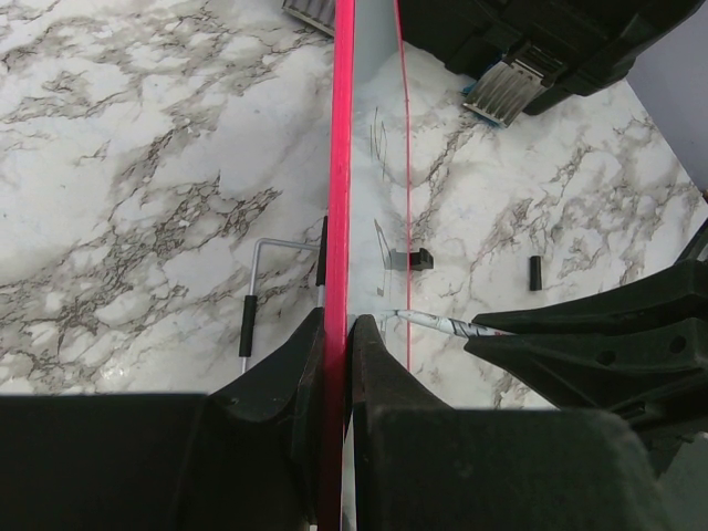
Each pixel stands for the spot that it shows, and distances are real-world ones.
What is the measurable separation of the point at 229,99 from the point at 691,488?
69.8 centimetres

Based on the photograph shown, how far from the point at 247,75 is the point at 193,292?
215 millimetres

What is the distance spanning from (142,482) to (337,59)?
5.14 inches

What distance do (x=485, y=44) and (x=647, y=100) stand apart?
374 millimetres

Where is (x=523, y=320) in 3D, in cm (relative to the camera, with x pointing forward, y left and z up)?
(25.0, -9.7, -2.9)

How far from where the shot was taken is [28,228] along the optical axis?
1.066ft

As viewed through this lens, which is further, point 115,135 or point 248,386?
point 115,135

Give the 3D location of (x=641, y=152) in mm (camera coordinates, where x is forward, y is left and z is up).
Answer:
(622, -412, 172)

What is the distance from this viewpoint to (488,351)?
256 mm

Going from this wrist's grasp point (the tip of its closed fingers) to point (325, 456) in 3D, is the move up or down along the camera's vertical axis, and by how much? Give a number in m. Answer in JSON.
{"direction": "down", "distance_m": 0.027}

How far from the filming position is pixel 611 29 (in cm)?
40.0

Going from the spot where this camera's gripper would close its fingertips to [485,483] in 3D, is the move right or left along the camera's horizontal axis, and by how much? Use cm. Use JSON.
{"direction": "right", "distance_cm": 1.6}

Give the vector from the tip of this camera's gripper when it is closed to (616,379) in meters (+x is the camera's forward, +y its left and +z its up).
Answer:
(0.070, -0.139, -0.037)

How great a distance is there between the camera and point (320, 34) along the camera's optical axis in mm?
453

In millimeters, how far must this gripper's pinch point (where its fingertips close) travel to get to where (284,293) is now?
248

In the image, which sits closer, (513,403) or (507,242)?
(513,403)

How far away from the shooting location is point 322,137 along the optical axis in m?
0.43

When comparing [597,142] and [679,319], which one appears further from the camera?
[597,142]

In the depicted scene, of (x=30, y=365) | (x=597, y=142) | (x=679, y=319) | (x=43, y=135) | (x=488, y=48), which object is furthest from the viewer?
(x=597, y=142)

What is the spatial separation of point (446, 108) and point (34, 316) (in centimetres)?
44.6

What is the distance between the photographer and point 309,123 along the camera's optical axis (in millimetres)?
429

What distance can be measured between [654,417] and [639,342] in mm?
49

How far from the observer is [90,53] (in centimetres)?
36.4

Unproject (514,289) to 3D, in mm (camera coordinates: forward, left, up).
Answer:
(489, -179, -21)

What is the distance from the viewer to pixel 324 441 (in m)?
0.11

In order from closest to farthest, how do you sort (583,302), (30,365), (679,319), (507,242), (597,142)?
(679,319)
(583,302)
(30,365)
(507,242)
(597,142)

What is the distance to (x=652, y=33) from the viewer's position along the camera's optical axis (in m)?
0.40
